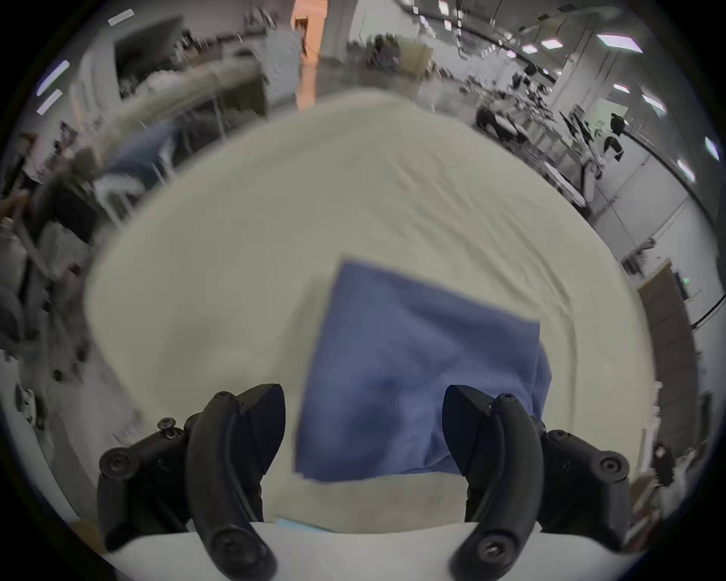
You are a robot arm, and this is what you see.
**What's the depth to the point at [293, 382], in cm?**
18.5cm

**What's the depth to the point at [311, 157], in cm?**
31.5cm

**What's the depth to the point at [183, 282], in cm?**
19.7cm

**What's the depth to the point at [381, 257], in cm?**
24.9cm

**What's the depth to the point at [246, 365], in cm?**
18.1cm

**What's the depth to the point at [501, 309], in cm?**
25.0cm

